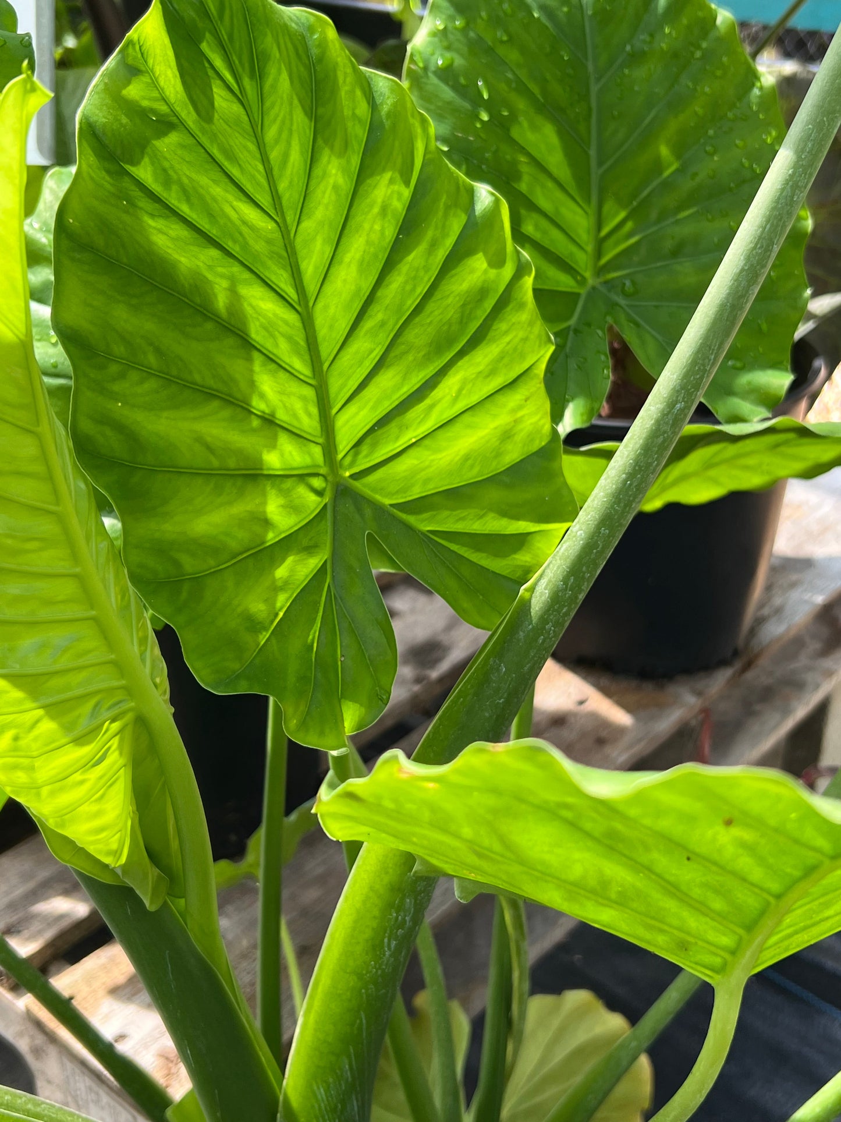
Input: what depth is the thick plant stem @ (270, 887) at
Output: About 1007 millimeters.
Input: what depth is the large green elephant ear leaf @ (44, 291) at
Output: About 899 millimeters.
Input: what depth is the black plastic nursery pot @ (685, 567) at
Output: About 1269 millimeters.
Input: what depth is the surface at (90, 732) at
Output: About 802 millimeters.
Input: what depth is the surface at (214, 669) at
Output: About 831 millimeters.
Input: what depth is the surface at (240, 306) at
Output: About 812 millimeters.
